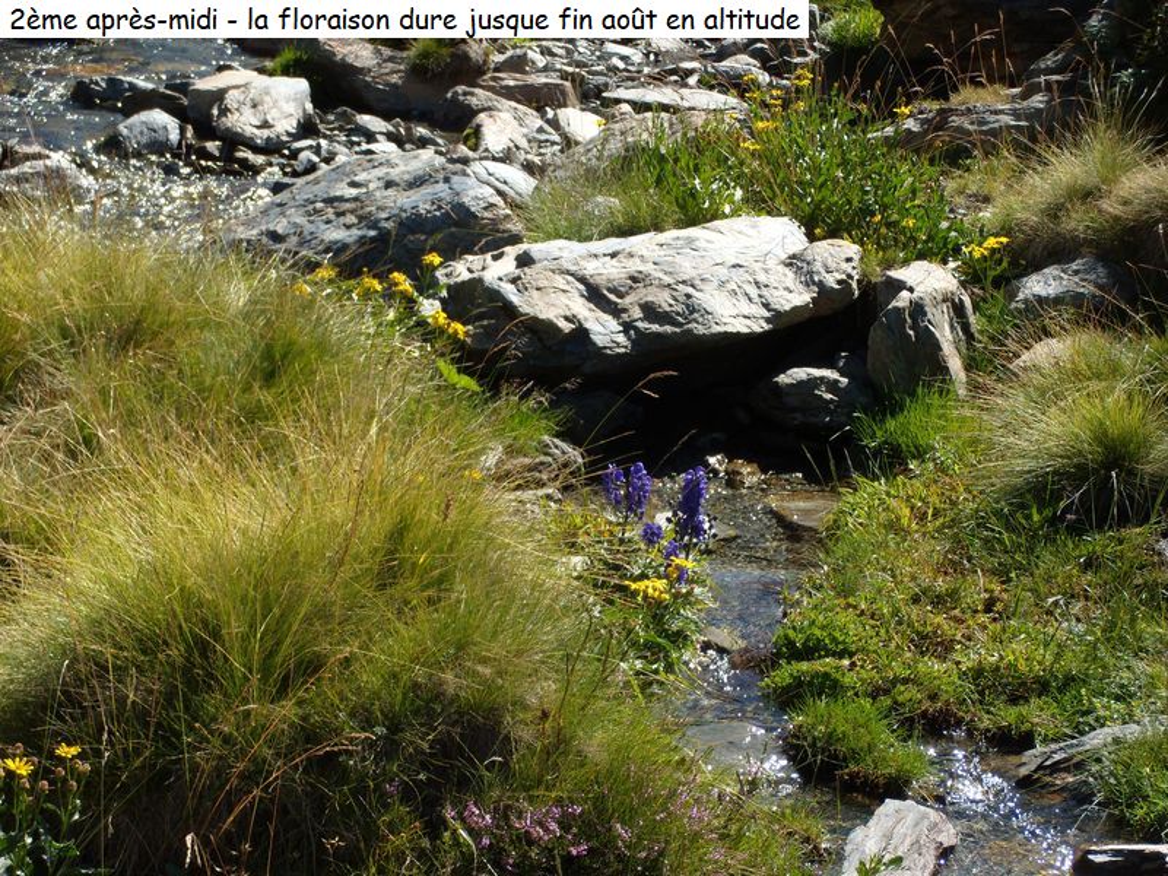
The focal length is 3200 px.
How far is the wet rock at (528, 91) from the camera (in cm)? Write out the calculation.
Endpoints: (477, 87), (575, 92)
True size: about 28.9 cm
Size in pixels = sqrt((575 - 477)^2 + (92 - 87)^2) = 98 px
Distance from the camera = focal length * true size / size in pixels = 3200 * 28.9 / 98 = 943.7 cm
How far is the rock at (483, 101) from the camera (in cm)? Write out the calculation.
Endpoints: (435, 117), (541, 118)
True size: about 27.7 cm
Size in pixels = sqrt((541 - 435)^2 + (118 - 117)^2) = 106 px
Distance from the camera = focal length * true size / size in pixels = 3200 * 27.7 / 106 = 836.2 cm
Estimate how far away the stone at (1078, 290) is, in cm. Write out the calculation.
Endpoints: (1008, 299), (1133, 292)
True size: about 26.8 cm
Size in pixels = sqrt((1133 - 1008)^2 + (299 - 292)^2) = 125 px
Distance from the camera = focal length * true size / size in pixels = 3200 * 26.8 / 125 = 686.1 cm
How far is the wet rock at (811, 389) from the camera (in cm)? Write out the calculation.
Endpoints: (752, 408), (866, 377)
True size: about 22.9 cm
Size in pixels = sqrt((866 - 752)^2 + (408 - 377)^2) = 118 px
Distance from the camera = focal length * true size / size in pixels = 3200 * 22.9 / 118 = 621.0 cm
